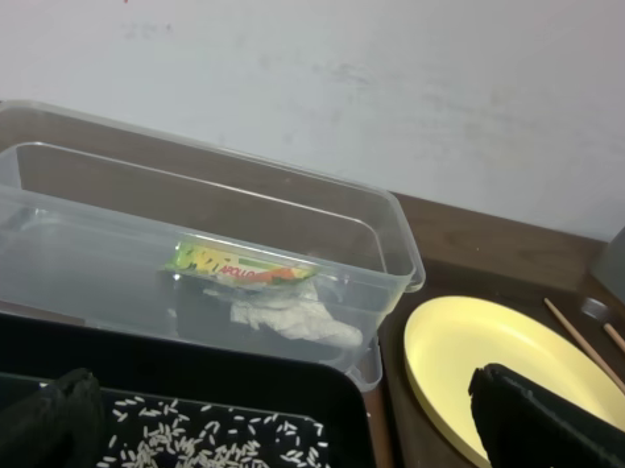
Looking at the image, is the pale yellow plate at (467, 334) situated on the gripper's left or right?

right

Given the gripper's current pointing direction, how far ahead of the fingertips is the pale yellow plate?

I'd say 23.6 cm.

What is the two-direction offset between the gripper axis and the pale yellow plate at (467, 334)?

You'd move 16.4 cm to the right and 17.4 cm down.

